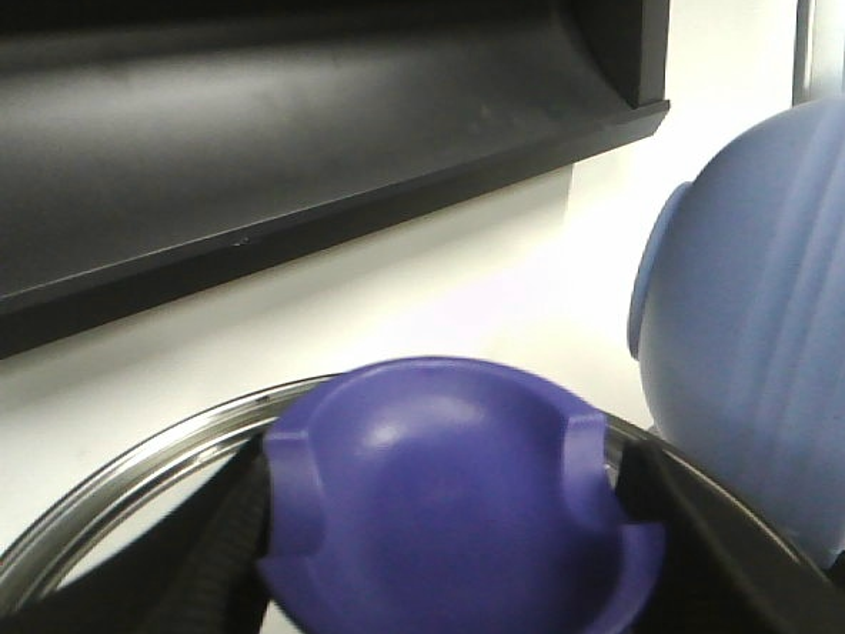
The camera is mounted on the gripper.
To swap the dark range hood and the purple lid knob, which way should someone at the camera slide the dark range hood, right or left?
Answer:
right
Is the horizontal gap from the dark range hood to the right edge bigger than half the image width?
Answer:
yes
A robot ignoring depth compares the image sizes of the dark range hood and the purple lid knob. Would it overestimate or underestimate the true size of the purple lid knob relative to the dark range hood?
Answer:
overestimate
If a radar at the camera scanned the scene, which of the dark range hood or the purple lid knob would give the longer echo delay?
Answer:
the dark range hood
Rejecting the object shown higher in the frame, which of the purple lid knob or the dark range hood would be chosen?
Answer:
the purple lid knob
